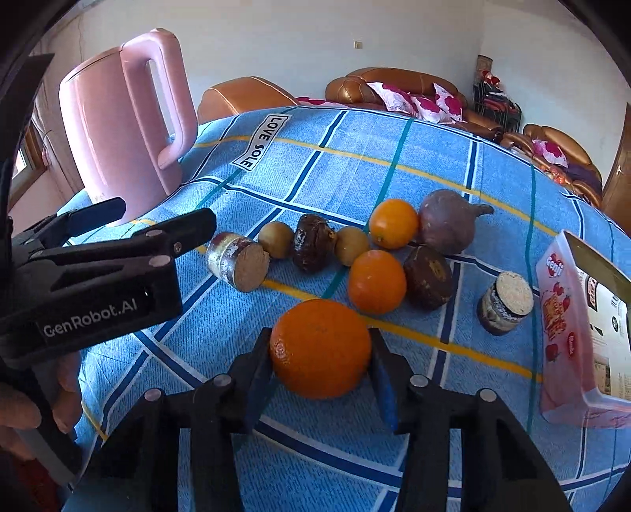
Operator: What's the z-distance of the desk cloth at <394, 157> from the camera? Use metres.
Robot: 0.21
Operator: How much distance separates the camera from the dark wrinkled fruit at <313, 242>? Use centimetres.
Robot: 14
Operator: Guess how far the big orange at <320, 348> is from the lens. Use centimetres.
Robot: 9
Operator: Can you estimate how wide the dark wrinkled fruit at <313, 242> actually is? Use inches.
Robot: 1
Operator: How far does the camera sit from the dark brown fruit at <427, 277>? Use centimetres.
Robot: 13
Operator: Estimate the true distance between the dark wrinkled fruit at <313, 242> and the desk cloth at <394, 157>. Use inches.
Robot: 6
